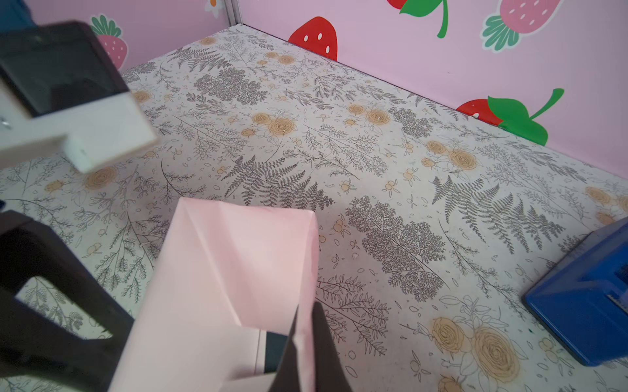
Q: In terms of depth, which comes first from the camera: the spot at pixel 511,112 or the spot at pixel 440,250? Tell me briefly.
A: It looks like the spot at pixel 440,250 is nearer.
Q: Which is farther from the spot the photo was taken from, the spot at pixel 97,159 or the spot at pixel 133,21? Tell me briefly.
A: The spot at pixel 133,21, I'd say.
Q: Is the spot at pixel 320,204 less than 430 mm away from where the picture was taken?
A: yes
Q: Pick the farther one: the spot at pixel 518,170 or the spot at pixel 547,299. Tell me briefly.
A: The spot at pixel 518,170 is the more distant one.
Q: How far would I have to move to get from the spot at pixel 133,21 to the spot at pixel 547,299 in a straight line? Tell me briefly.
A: They're about 811 mm apart.
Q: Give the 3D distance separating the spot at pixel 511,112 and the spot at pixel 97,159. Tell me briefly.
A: Just about 546 mm.
